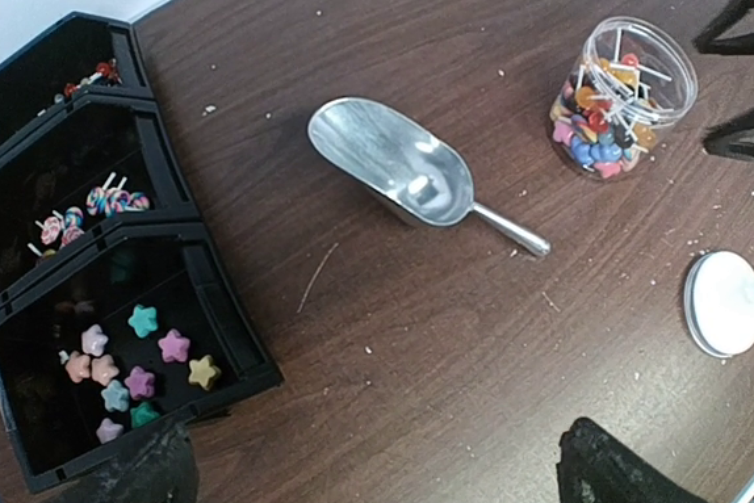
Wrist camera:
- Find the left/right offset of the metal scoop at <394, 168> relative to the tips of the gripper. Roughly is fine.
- right 11mm
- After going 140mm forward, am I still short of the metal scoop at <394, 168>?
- yes
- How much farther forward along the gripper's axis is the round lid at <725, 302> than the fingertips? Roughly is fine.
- 157mm
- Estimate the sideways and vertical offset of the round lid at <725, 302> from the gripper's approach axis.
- right 275mm, down 82mm
